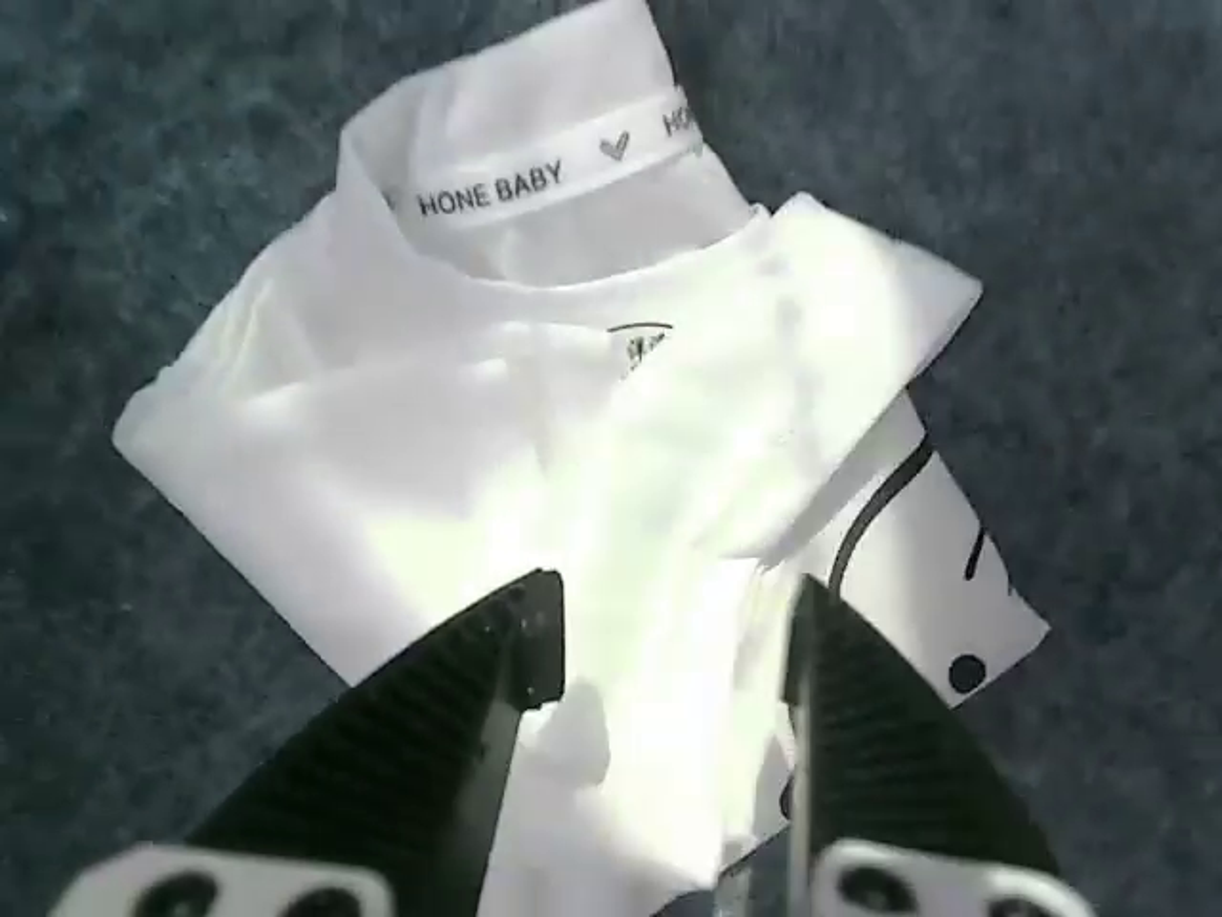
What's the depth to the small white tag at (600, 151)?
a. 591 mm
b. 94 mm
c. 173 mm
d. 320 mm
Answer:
c
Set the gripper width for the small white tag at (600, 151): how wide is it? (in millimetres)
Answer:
12 mm
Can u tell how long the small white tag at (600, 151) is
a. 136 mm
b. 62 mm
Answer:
b
